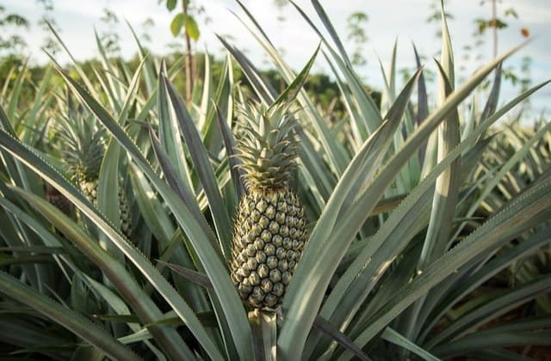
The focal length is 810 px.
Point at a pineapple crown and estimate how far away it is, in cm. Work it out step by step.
Position in the image: (267, 145)
Endpoints: (265, 104), (268, 188)
Span in pixels = √((268 − 265)² + (188 − 104)²) = 84 px
Physical span ≈ 12.4 cm
Depth = focal length × physical span ÷ span in pixels = 810 × 12.4 ÷ 84 = 119.6 cm
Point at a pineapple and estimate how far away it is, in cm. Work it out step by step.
Position in the image: (266, 208)
Endpoints: (263, 308), (269, 108)
Span in pixels = √((269 − 263)² + (308 − 108)²) = 200 px
Physical span ≈ 29.4 cm
Depth = focal length × physical span ÷ span in pixels = 810 × 29.4 ÷ 200 = 119.1 cm
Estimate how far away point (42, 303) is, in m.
1.114
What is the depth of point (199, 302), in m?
1.363
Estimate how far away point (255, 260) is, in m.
1.185
